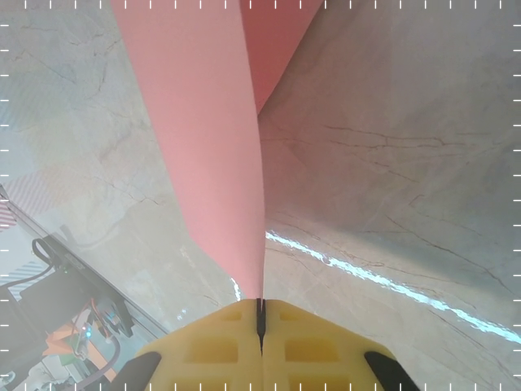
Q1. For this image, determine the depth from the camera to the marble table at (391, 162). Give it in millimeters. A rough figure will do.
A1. 85 mm

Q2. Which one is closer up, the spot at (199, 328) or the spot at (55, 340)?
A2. the spot at (199, 328)

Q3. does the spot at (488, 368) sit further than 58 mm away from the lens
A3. yes

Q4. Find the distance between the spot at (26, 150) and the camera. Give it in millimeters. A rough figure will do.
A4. 321 mm

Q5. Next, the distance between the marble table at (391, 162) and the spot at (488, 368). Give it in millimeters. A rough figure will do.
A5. 70 mm

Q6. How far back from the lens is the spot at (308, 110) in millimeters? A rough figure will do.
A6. 94 mm

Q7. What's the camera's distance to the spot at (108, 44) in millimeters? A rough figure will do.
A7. 144 mm

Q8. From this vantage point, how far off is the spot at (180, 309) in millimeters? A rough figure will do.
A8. 245 mm

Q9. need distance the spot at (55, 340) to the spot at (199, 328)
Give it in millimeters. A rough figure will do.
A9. 414 mm

